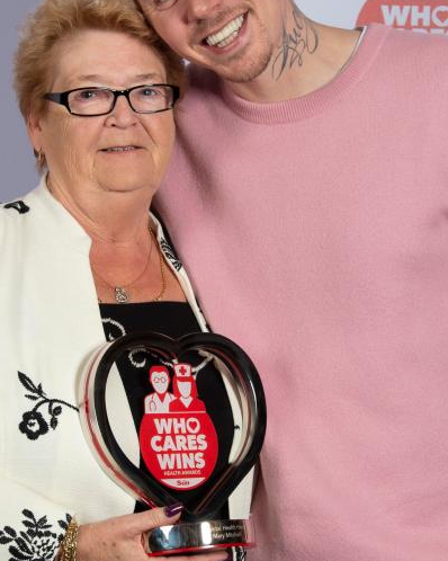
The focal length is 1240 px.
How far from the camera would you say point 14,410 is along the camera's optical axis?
148 cm

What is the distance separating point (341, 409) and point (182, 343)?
0.24 metres

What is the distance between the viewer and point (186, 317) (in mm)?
1680

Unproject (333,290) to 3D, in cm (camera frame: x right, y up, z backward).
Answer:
(15, -1, -165)

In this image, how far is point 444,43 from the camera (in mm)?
1718

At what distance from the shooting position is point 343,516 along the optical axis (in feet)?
5.29

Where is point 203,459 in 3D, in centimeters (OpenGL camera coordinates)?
(-3, -22, -151)

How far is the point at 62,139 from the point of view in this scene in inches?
65.8

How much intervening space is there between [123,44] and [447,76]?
44cm

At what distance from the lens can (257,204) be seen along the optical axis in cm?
170

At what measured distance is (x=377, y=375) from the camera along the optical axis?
1631 millimetres

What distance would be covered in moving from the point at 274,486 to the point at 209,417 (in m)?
0.16

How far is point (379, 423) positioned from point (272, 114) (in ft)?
1.47

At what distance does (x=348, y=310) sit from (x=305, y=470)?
0.72 ft

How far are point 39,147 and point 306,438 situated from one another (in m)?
0.55

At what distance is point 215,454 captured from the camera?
1.53m

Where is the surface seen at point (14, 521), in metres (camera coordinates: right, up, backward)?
(-0.24, -0.28, -1.40)

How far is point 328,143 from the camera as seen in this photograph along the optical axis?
168 cm
